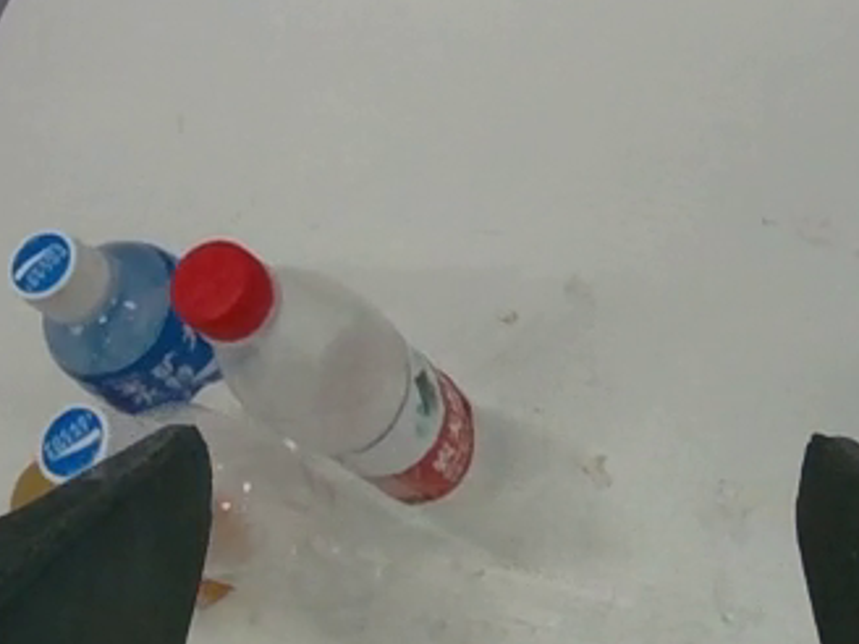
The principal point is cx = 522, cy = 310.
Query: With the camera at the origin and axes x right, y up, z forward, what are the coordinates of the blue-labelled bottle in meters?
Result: [-0.158, -0.016, 0.453]
